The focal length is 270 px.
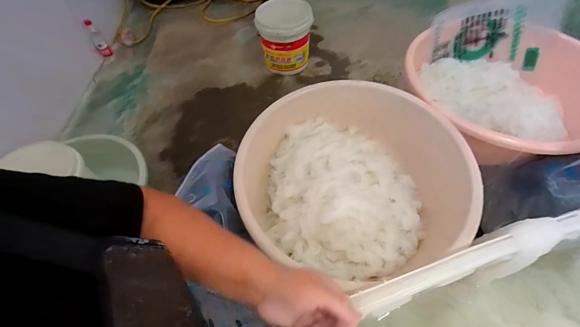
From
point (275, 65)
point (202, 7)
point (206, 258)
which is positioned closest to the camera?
point (206, 258)

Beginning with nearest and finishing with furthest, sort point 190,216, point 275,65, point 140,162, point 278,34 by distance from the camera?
point 190,216
point 140,162
point 278,34
point 275,65

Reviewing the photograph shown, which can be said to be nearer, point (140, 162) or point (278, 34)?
point (140, 162)

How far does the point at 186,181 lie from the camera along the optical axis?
1.827ft

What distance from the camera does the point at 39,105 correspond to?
1.114 m

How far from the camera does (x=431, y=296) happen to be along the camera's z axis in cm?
56.0

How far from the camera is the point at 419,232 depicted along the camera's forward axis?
0.573m

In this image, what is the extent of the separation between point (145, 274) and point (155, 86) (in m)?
1.273

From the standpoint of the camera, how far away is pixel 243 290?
314 mm

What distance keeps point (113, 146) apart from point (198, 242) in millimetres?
832

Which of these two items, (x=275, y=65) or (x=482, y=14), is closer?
(x=482, y=14)

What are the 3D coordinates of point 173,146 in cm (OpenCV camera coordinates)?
(-48.3, -6.8, 110.5)

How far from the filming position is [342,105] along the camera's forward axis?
689 millimetres

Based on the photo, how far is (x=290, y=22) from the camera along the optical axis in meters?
1.135

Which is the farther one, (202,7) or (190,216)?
(202,7)

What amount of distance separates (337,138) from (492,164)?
1.222 ft

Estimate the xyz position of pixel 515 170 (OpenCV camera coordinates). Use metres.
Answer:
(0.513, 0.017, 0.608)

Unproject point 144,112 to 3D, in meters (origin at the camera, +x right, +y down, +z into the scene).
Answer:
(-0.683, -0.237, 1.255)

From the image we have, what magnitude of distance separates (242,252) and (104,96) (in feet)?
4.094

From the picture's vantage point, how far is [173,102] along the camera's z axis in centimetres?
127.6

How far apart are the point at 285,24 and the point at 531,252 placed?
3.609 ft

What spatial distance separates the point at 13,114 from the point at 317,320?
1451 mm

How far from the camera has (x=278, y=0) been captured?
124.0cm
